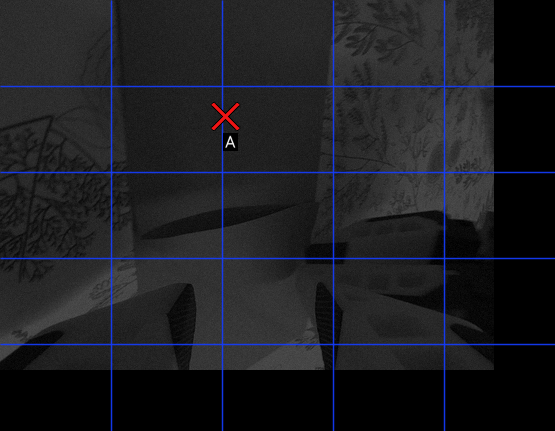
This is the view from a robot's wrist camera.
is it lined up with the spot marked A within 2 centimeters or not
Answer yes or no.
no
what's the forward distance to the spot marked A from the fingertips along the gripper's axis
Estimated 4.5 centimeters.
